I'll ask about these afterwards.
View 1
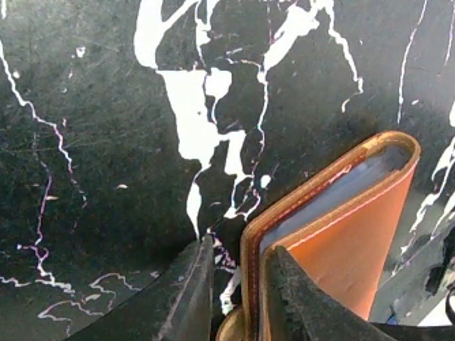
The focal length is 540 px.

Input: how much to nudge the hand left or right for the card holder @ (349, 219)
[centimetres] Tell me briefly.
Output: 3.5 cm to the right to line up with the card holder @ (349, 219).
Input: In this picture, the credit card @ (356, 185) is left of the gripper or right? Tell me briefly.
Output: Confirmed: right.
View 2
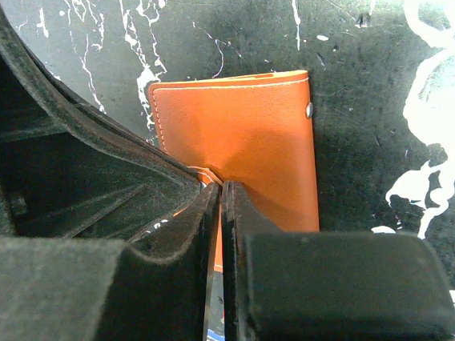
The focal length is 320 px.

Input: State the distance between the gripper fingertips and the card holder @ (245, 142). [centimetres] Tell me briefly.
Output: About 2.6 cm.
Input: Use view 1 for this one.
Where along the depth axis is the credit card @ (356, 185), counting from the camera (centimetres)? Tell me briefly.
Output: I'd estimate 17.6 cm.
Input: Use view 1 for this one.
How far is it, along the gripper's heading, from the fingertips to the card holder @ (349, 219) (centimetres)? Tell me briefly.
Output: 1.8 cm ahead.
